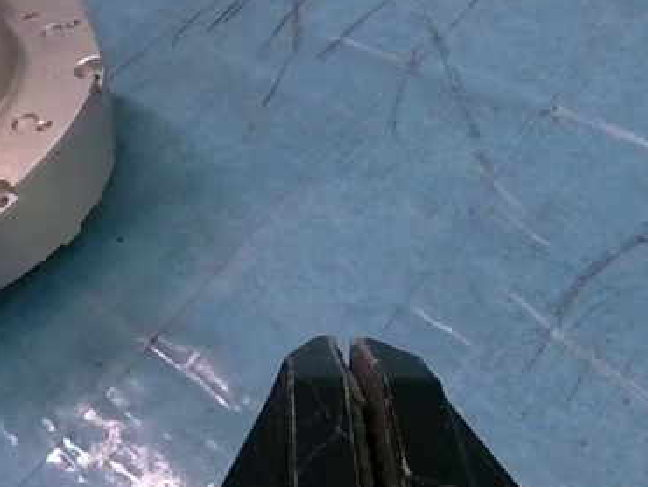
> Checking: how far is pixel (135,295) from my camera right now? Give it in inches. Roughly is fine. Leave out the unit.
6
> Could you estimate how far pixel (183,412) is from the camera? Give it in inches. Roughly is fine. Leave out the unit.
6
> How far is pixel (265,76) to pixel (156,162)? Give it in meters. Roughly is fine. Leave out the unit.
0.04
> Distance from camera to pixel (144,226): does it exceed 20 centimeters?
No.
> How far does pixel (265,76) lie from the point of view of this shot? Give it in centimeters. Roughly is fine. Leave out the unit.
20
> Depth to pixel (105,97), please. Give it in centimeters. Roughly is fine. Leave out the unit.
15
